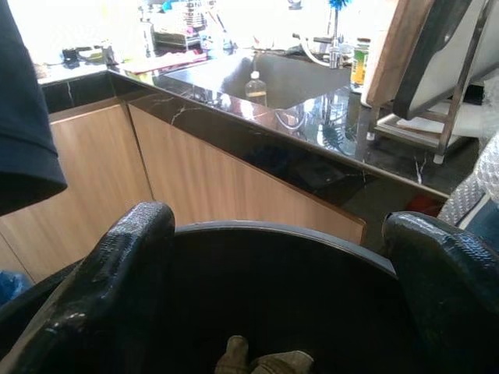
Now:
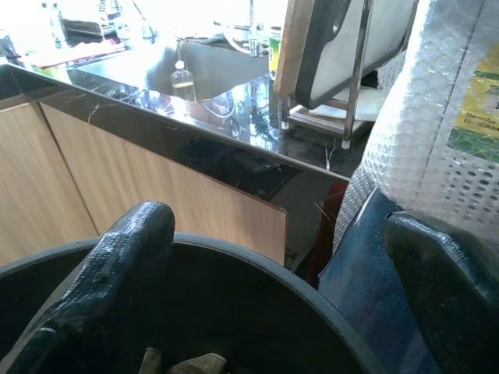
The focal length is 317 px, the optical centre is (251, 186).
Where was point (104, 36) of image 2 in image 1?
[188, 47]
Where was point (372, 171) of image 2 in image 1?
[488, 185]
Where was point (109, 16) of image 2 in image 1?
[194, 29]
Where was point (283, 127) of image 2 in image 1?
[368, 138]
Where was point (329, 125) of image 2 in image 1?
[420, 138]
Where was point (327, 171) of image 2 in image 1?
[418, 184]
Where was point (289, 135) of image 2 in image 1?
[374, 147]
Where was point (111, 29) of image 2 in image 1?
[196, 41]
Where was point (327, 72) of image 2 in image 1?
[430, 82]
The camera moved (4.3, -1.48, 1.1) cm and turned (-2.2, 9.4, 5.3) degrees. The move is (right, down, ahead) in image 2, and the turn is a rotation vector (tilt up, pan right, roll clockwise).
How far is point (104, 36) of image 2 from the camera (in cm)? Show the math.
Match in image 1: (188, 47)
Lens distortion: small
With the camera's turn undone = (188, 47) rotated by (2.2, -9.4, -5.3) degrees = (116, 34)
Shift in x = 116 − 104 = 12 px
Pixels from centre = 116 − 251 = -135 px
Depth = (focal length × move right − pixels from centre × move ahead) ÷ shift = (317 × 4.3 − (-135) × 1.1) ÷ 12 = (1363.1 − (-148.5)) ÷ 12 = 1511.6 ÷ 12 = 126.0 cm
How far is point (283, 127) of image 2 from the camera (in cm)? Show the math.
Match in image 1: (368, 138)
Lens distortion: small
With the camera's turn undone = (368, 138) rotated by (2.2, -9.4, -5.3) degrees = (307, 120)
Shift in x = 307 − 283 = 24 px
Pixels from centre = 307 − 251 = 56 px
Depth = (focal length × move right − pixels from centre × move ahead) ÷ shift = (317 × 4.3 − 56 × 1.1) ÷ 24 = (1363.1 − 61.6) ÷ 24 = 1301.5 ÷ 24 = 54.2 cm
